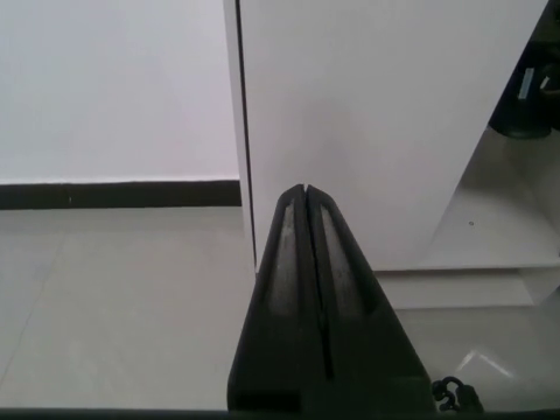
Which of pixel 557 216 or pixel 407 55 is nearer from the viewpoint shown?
pixel 407 55

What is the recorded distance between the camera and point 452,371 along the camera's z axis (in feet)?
1.706

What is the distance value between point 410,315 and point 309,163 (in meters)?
0.347

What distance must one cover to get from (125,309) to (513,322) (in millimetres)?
580

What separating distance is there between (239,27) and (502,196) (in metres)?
0.458

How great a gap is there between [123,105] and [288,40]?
0.371 metres

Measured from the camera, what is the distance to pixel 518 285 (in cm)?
59.2

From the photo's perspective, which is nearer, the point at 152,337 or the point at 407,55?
the point at 407,55

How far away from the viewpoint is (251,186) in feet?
1.198

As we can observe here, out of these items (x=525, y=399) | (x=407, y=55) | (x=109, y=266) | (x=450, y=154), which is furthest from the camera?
(x=109, y=266)

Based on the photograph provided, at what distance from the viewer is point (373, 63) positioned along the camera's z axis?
0.919ft

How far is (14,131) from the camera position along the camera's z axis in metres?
0.571

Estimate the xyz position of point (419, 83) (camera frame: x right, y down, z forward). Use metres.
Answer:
(0.106, -0.096, 0.293)

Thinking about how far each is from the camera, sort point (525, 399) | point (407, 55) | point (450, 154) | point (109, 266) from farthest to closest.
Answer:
point (109, 266)
point (525, 399)
point (450, 154)
point (407, 55)

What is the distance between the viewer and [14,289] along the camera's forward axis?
0.580m

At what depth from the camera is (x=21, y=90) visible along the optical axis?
52.6cm

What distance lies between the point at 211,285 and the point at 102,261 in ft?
0.613

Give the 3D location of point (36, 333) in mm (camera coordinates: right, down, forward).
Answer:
(-351, 178, 538)

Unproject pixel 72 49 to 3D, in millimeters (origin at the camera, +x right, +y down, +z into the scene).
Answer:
(-269, -209, 491)

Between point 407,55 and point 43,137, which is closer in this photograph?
point 407,55

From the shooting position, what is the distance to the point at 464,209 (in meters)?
0.528

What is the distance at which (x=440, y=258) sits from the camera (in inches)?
18.94

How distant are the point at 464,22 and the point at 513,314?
1.583 ft
